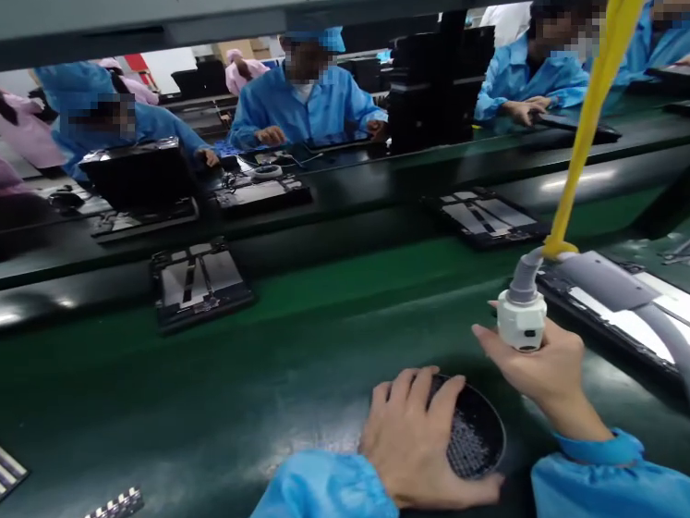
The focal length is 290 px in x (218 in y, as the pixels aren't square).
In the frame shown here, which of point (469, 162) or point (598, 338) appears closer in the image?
point (598, 338)

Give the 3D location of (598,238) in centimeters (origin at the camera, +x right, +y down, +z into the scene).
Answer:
(41.3, -4.5, 49.7)

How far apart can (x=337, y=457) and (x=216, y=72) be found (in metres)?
3.943

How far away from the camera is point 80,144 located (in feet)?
2.942

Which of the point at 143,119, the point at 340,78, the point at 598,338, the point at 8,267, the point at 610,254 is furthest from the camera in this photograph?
the point at 340,78

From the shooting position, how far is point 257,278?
0.493 metres

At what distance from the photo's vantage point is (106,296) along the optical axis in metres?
0.497

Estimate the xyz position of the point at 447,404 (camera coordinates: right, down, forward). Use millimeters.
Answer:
(95, 181, 274)

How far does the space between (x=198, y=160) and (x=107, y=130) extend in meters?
0.282

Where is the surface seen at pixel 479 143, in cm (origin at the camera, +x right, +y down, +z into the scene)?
(49.0, -56.0, 108.8)

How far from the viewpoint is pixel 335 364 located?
370 millimetres

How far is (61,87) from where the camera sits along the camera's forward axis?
0.678 meters

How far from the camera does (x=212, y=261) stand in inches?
21.04

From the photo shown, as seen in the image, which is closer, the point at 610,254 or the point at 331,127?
the point at 610,254

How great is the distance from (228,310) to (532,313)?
15.25 inches

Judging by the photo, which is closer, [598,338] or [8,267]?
[598,338]

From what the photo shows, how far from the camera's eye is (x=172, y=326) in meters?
0.415

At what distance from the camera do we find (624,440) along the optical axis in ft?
0.783

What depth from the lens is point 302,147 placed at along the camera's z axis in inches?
41.07

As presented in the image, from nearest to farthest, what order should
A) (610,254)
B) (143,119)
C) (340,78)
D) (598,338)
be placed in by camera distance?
(598,338)
(610,254)
(143,119)
(340,78)

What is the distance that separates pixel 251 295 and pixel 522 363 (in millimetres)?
366

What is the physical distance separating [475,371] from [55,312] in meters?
0.698

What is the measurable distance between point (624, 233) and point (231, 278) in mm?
669
